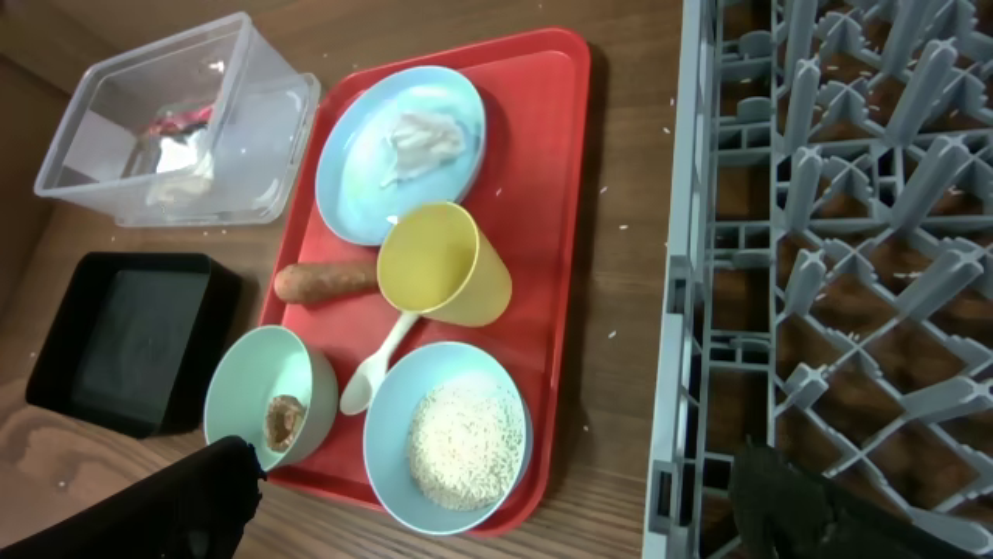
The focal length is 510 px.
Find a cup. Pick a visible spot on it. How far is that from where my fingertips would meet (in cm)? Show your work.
Where the fingertips would meet: pixel (490, 463), depth ≈ 9.5 cm
Cup: pixel (442, 274), depth ≈ 37.4 cm
Ahead = object depth − fingertip depth = 37.4 − 9.5 = 27.9 cm
Right of the fingertips ≈ -3.5 cm
Down from the fingertips ≈ -3.8 cm
Straight-line distance = √(ahead² + right² + down²) = √(27.9² + (-3.5)² + (-3.8)²) = 28.4 cm
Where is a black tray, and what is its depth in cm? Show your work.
Position in the image: (132, 350)
Edges: (107, 426), (162, 253)
Size in pixels = √((162 − 107)² + (426 − 253)²) = 182 px
Actual size ≈ 19.5 cm
Distance from the camera = focal length × actual size ÷ size in pixels = 510 × 19.5 ÷ 182 = 54.6 cm
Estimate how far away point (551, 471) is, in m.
0.33
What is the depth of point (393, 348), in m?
0.40
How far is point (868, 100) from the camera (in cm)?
31.5
